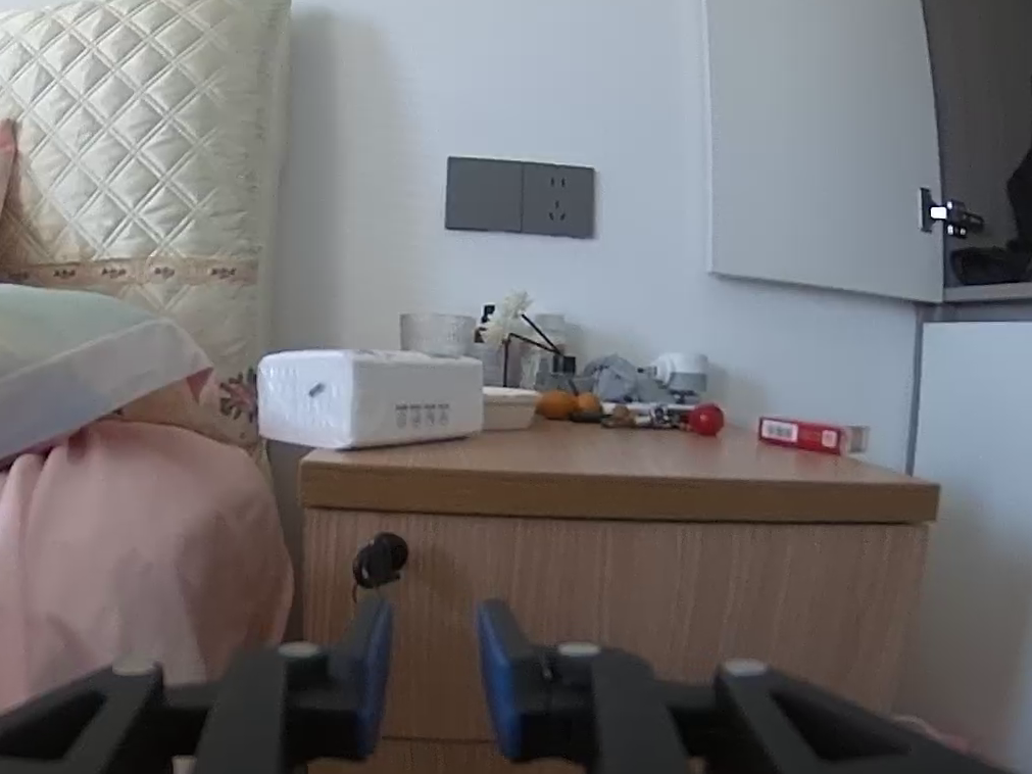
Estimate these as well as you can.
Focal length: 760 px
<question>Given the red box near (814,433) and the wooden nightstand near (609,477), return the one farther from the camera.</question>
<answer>The red box, by depth.</answer>
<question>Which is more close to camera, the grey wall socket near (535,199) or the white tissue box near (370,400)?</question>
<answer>That would be the white tissue box.</answer>
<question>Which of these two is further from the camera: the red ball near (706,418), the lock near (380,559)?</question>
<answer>Probably the red ball.</answer>
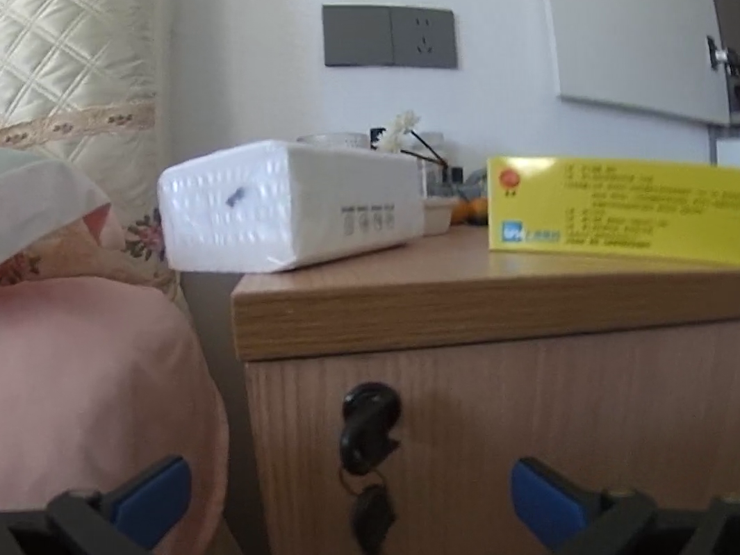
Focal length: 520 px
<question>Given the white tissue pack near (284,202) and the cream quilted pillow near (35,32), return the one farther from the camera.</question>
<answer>The cream quilted pillow, by depth.</answer>
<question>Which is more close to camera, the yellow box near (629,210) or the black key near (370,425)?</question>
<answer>That would be the black key.</answer>
